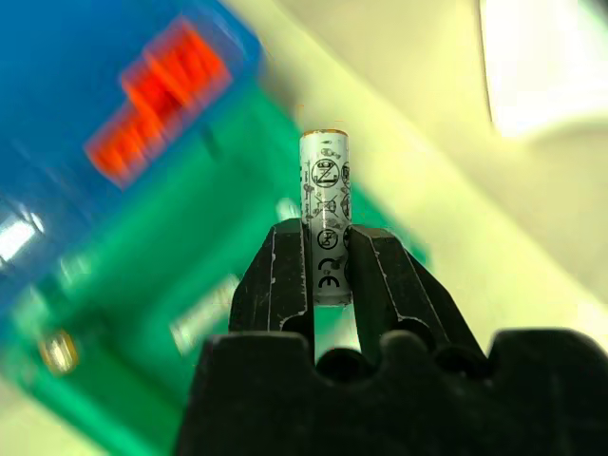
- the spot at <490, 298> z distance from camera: 24.2 centimetres
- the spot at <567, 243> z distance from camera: 25.9 centimetres
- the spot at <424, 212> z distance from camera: 23.7 centimetres
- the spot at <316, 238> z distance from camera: 10.0 centimetres
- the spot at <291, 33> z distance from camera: 23.3 centimetres
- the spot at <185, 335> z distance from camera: 20.3 centimetres
